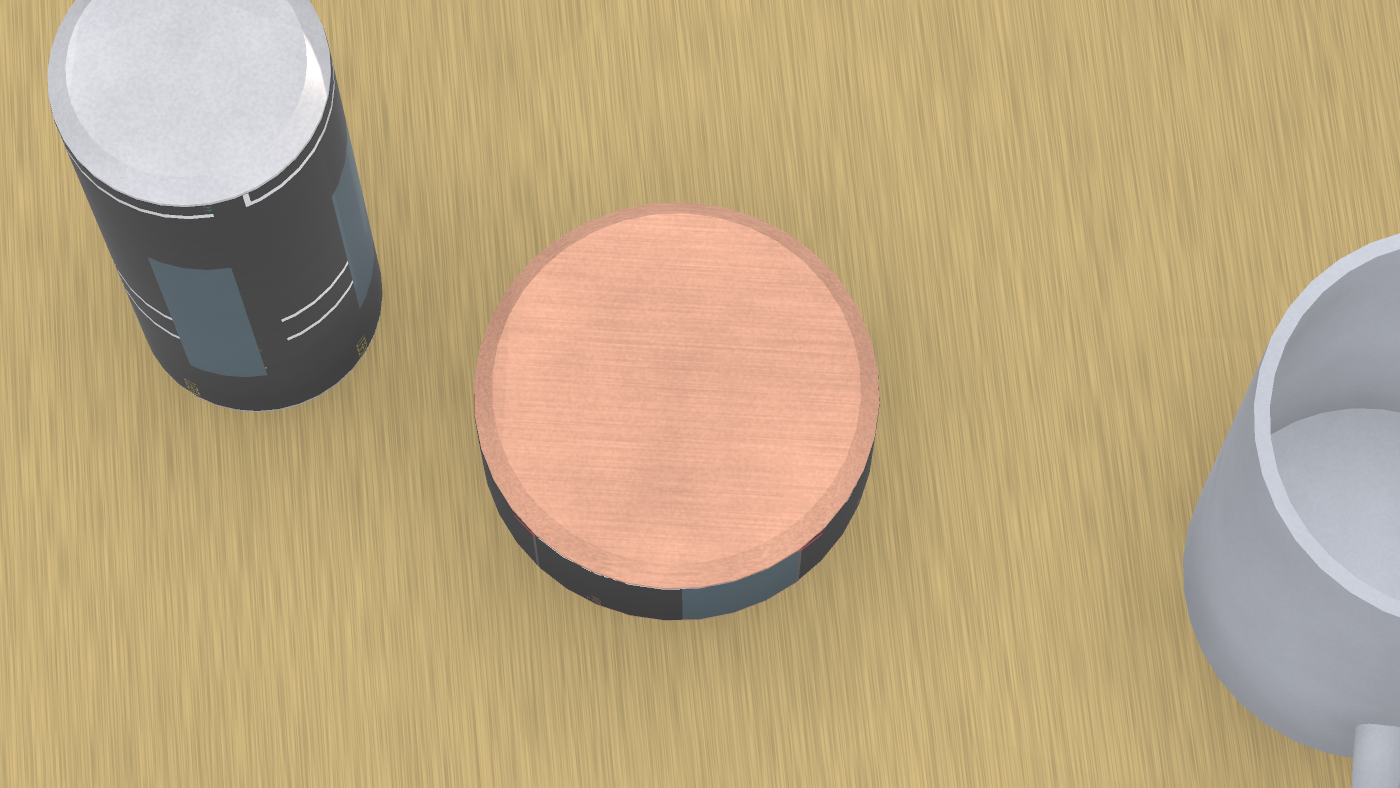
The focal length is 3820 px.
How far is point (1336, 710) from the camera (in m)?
0.775
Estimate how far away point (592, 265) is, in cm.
80.3
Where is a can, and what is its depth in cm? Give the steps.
Position in the image: (676, 410)
Edges: (644, 617), (703, 204)
Size in pixels = sqrt((703 - 644)**2 + (617 - 204)**2) = 417 px
Real size ~ 8.8 cm
Depth = focal length * real size / size in pixels = 3820 * 8.8 / 417 = 80.6 cm
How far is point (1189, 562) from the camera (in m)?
0.809
